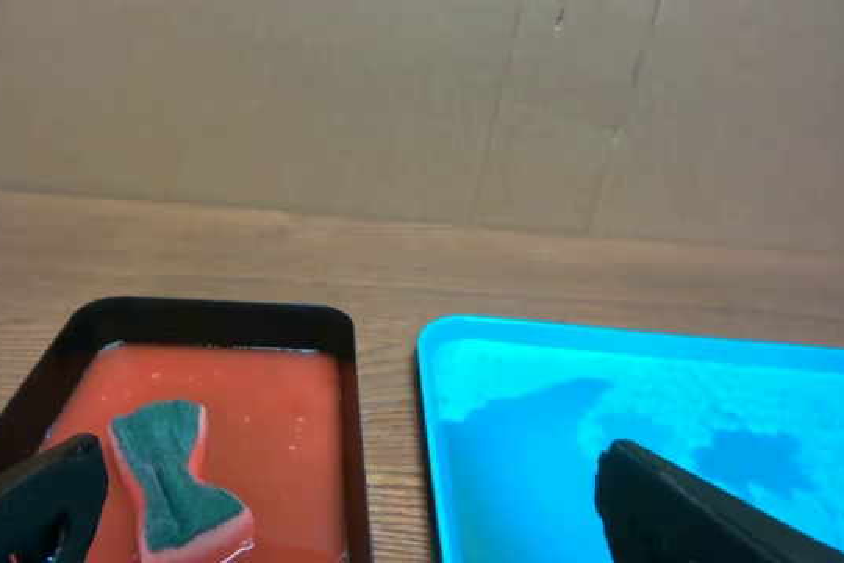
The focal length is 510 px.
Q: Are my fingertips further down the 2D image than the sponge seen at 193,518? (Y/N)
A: N
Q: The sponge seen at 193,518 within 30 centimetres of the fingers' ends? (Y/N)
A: Y
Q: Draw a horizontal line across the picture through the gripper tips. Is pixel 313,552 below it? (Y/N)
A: Y
